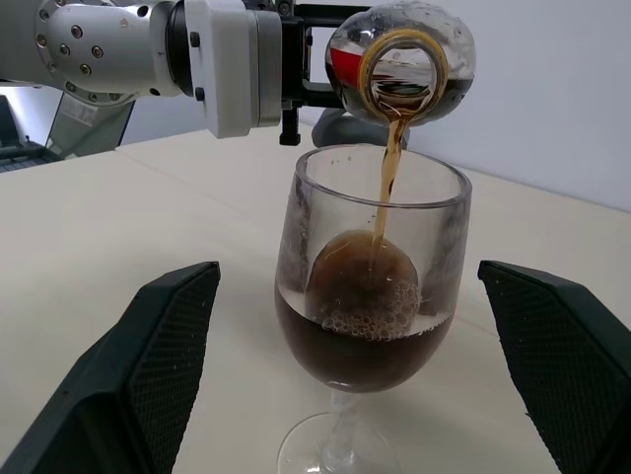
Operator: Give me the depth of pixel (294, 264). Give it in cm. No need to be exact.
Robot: around 14 cm
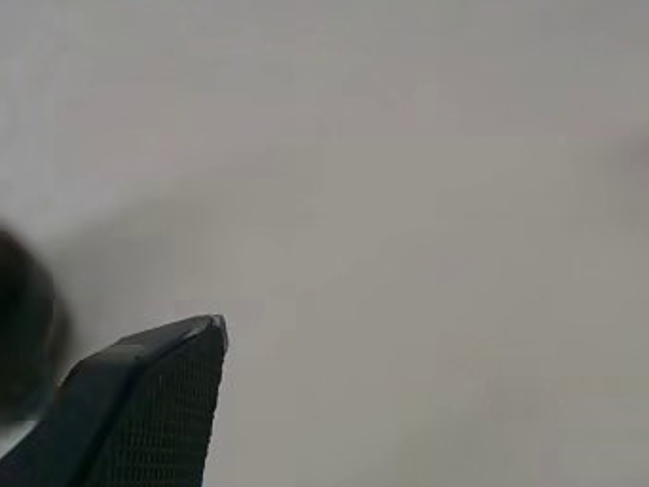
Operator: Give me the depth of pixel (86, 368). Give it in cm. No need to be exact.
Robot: around 8 cm
